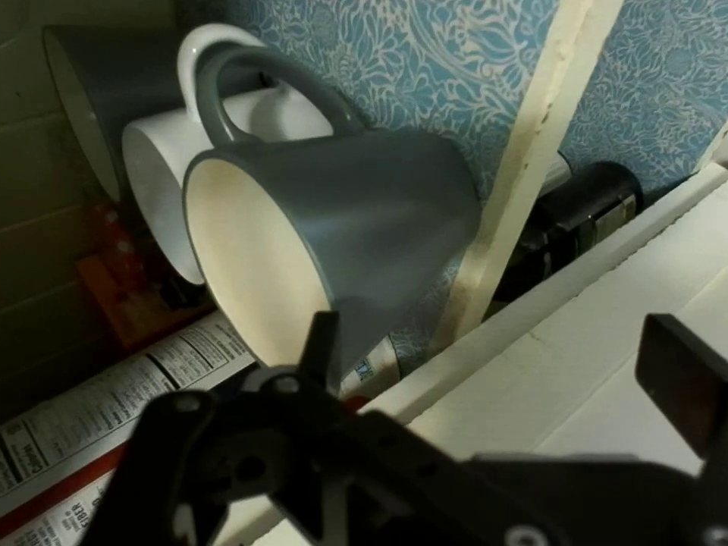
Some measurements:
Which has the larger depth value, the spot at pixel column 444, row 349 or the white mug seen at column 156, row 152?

The spot at pixel column 444, row 349 is deeper.

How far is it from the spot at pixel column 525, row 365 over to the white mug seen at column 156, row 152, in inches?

7.9in

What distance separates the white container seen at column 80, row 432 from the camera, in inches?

It's roughly 11.0in from the lens.

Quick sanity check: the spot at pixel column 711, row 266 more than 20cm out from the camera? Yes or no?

Yes.

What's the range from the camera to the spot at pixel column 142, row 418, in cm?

It's about 10.5cm away.

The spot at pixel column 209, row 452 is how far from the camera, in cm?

Maybe 10.5cm.

